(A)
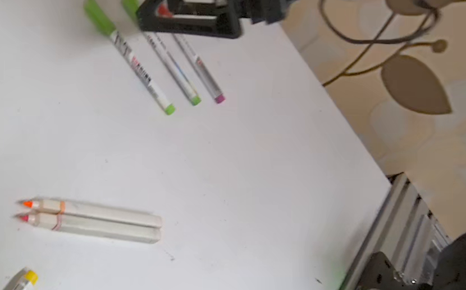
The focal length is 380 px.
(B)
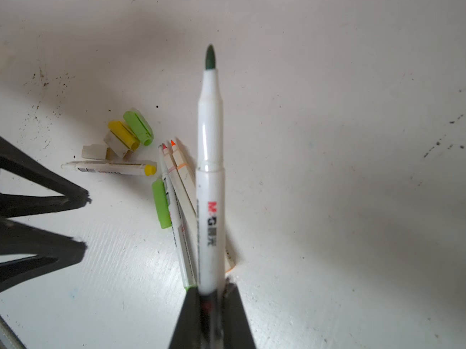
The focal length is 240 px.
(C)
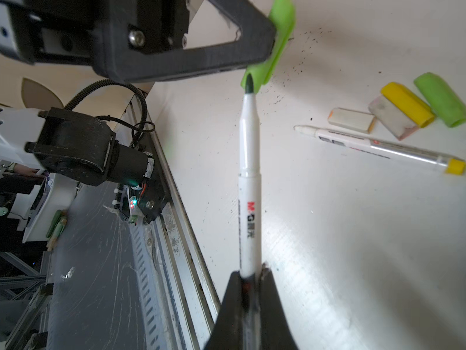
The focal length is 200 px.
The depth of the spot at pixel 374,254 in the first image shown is 55 centimeters.
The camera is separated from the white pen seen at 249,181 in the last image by 8 centimeters.
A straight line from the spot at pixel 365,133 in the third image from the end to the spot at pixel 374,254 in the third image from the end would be 25 centimeters long.
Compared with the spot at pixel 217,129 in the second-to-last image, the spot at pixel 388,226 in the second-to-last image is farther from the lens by 10 centimeters.
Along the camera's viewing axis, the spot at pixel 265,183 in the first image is 47 centimeters out.
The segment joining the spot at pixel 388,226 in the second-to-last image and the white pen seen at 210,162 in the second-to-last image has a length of 16 centimeters.
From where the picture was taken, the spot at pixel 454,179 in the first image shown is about 72 centimeters away.
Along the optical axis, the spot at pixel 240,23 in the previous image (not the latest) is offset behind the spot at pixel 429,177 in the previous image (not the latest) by 6 centimeters.
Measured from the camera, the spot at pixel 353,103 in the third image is 17 centimeters away.
